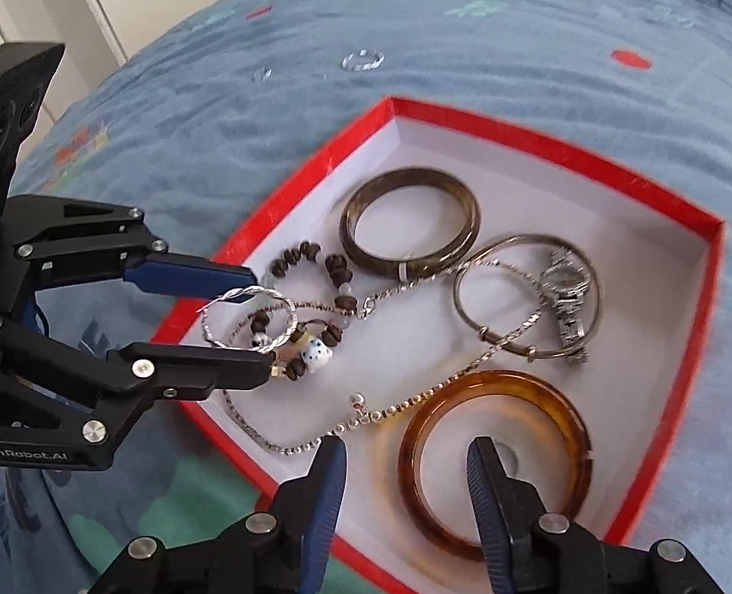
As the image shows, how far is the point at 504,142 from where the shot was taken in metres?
0.201

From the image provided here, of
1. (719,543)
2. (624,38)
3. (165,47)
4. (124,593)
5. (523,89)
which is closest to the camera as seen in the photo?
(124,593)

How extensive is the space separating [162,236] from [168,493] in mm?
173

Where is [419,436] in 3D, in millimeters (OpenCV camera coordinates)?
(20, 53, 145)

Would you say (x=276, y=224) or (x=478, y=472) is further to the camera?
(x=276, y=224)

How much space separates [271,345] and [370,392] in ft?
0.179

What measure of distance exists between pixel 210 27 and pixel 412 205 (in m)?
0.640

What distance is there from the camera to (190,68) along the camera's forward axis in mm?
450

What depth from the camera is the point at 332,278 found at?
0.202 meters

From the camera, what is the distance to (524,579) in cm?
5.8

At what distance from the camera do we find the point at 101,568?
153mm

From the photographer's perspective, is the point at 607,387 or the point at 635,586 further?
the point at 607,387

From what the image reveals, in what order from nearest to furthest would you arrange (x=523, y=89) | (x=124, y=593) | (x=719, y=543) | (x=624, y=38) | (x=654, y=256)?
(x=124, y=593), (x=719, y=543), (x=654, y=256), (x=523, y=89), (x=624, y=38)

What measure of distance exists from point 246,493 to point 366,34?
435 mm

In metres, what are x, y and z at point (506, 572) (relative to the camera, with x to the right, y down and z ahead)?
(0.027, 0.054, 0.062)

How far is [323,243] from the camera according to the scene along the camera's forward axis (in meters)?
0.219

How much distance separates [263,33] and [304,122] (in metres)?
0.296

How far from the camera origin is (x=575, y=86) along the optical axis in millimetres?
264

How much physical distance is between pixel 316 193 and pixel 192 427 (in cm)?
13.9

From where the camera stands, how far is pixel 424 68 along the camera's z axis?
1.009ft

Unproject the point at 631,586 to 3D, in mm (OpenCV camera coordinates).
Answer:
(51, 56, 50)

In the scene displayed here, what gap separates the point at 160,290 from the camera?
0.157 m

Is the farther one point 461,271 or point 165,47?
point 165,47
